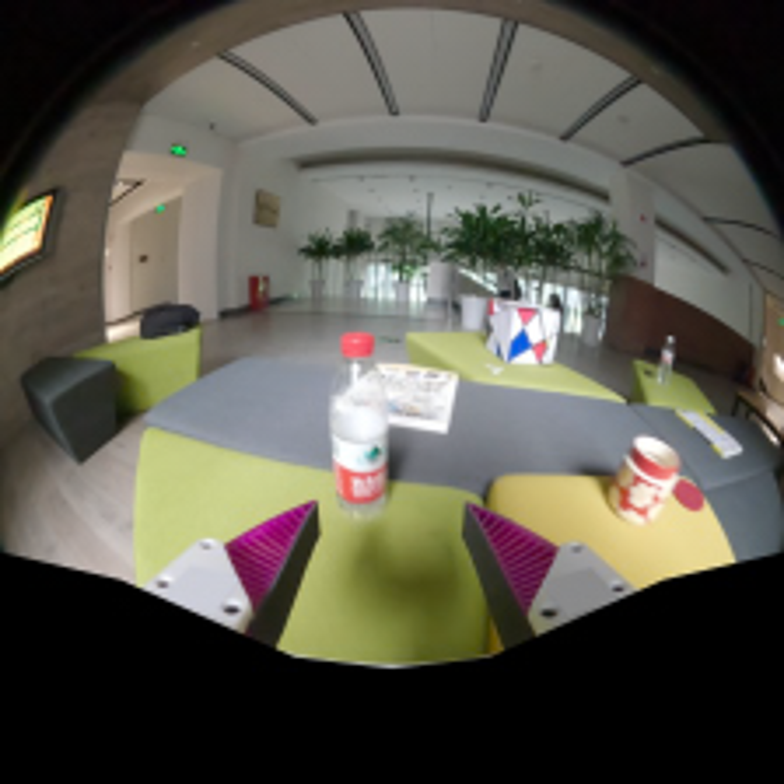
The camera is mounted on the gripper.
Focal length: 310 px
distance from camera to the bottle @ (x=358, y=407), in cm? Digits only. 30.8
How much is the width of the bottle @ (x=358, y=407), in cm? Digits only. 6.0
